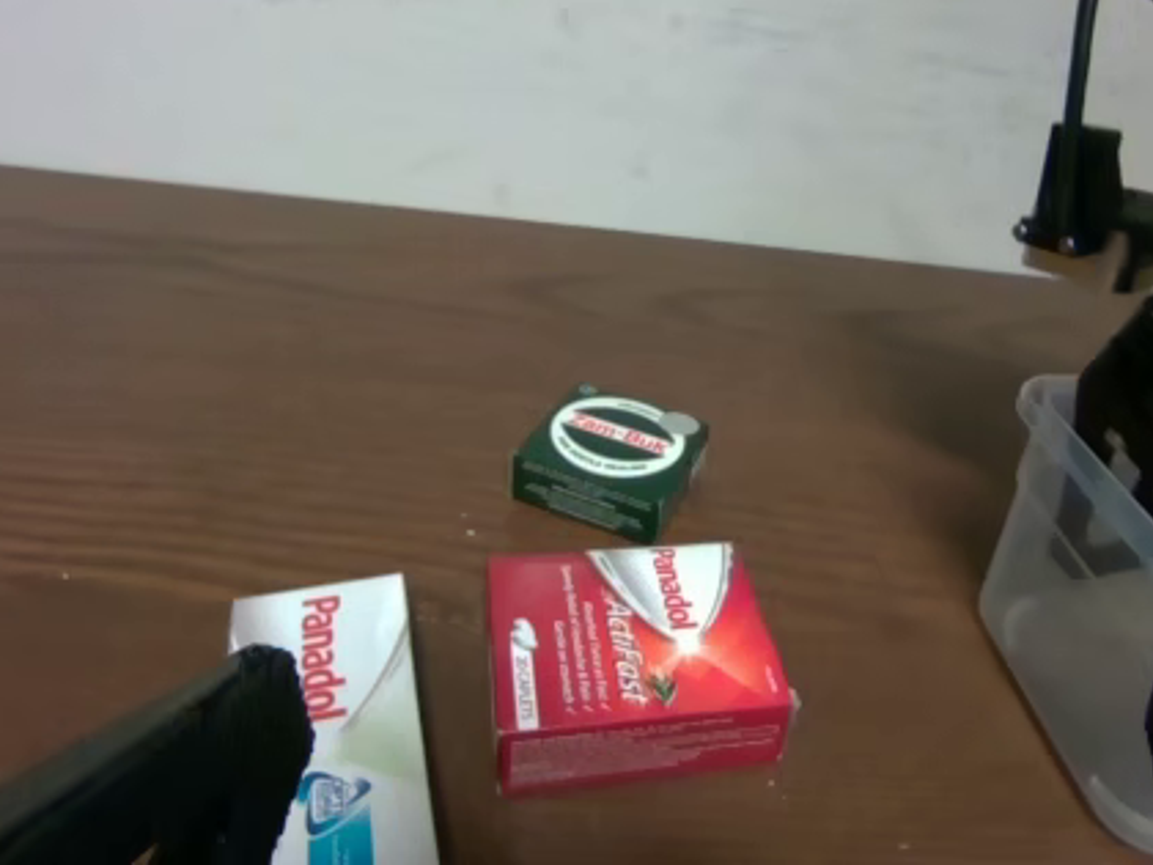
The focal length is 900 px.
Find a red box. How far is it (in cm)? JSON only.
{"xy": [641, 690], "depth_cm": 26.1}
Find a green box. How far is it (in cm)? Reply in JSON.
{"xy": [605, 465], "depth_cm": 35.6}
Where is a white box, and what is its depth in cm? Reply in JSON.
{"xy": [360, 808], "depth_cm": 22.1}
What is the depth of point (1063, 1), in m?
0.551
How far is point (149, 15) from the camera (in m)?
0.529
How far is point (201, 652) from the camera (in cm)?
28.4
